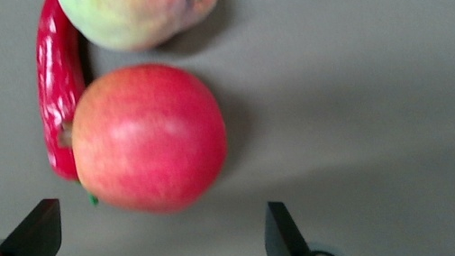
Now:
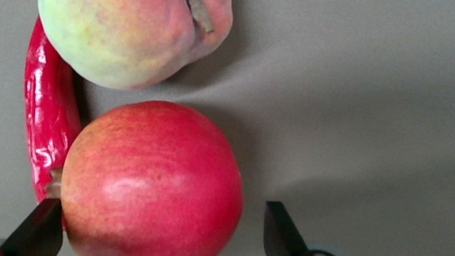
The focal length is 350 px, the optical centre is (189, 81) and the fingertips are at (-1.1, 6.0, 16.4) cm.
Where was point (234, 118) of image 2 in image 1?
[222, 83]
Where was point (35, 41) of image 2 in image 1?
[46, 12]
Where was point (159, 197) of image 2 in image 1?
[156, 135]
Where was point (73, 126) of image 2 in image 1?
[80, 88]
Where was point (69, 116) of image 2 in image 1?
[76, 80]
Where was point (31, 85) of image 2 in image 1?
[42, 50]
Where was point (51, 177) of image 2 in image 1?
[62, 129]
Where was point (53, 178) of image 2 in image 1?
[64, 129]
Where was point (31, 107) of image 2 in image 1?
[43, 70]
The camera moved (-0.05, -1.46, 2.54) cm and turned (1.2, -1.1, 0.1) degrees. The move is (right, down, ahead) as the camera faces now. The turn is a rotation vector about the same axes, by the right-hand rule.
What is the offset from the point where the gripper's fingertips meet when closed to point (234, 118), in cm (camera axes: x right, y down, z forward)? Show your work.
Same point in image 1: (222, 83)
Lens distortion: small
Corrected for the turn = (222, 83) rotated by (-1.2, 1.1, -0.1) degrees = (229, 90)
Parallax in y = 90 - 118 = -28 px
Pixels from centre = 90 - 81 = 9 px
Depth = (focal length × move down - pixels from centre × move ahead) / parallax = (350 × (-1.46) - 9 × 2.54) / (-28) = (-511 - 22.86) / (-28) = -533.86 / (-28) = 19.1 cm
Right of the camera = (x - centre x) × depth / focal length = (234 - 189) × 19.1 / 350 = 2.5 cm
Down from the camera = (y - centre y) × depth / focal length = (118 - 81) × 19.1 / 350 = 2.0 cm
Offset = (right, down, depth) - fingertips = (2.5, 2.0, 19.1) - (-1.1, 6.0, 16.4) = (3.6, -4.0, 2.7) cm
Would closing now pinch that exact spot? no
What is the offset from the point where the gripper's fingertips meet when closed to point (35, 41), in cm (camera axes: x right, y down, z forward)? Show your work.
Same point in image 1: (46, 12)
Lens distortion: small
Corrected for the turn = (46, 12) rotated by (-1.2, 1.1, -0.1) degrees = (54, 20)
Parallax in y = 20 - 41 = -21 px
Pixels from centre = 20 - 81 = -61 px
Depth = (focal length × move down - pixels from centre × move ahead) / parallax = (350 × (-1.46) - (-61) × 2.54) / (-21) = (-511 - (-154.94)) / (-21) = -356.06 / (-21) = 17.0 cm
Right of the camera = (x - centre x) × depth / focal length = (35 - 189) × 17.0 / 350 = -7.5 cm
Down from the camera = (y - centre y) × depth / focal length = (41 - 81) × 17.0 / 350 = -1.9 cm
Offset = (right, down, depth) - fingertips = (-7.5, -1.9, 17.0) - (-1.1, 6.0, 16.4) = (-6.4, -7.9, 0.6) cm
Would closing now pinch that exact spot? no
